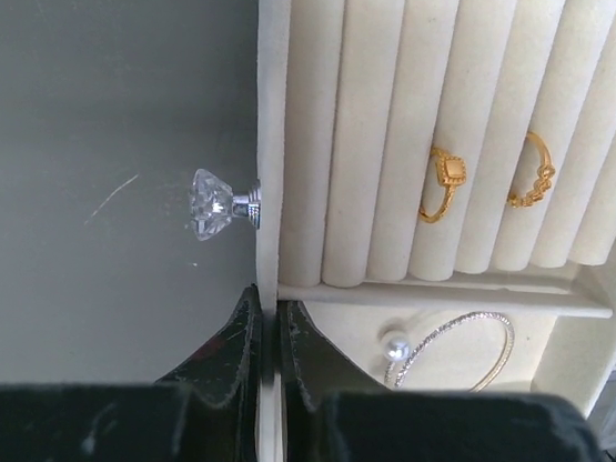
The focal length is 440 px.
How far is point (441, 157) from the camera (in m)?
0.147
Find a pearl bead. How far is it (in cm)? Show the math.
Pixel: (395, 344)
Edges: (392, 331), (398, 361)
Span in the image = sqrt((398 - 392)^2 + (361 - 331)^2) = 31 px
True span: about 1.4 cm
Distance from the camera = focal length * true span / span in the image = 440 * 1.4 / 31 = 19.9 cm
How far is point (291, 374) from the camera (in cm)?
7.2
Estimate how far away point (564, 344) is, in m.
0.197
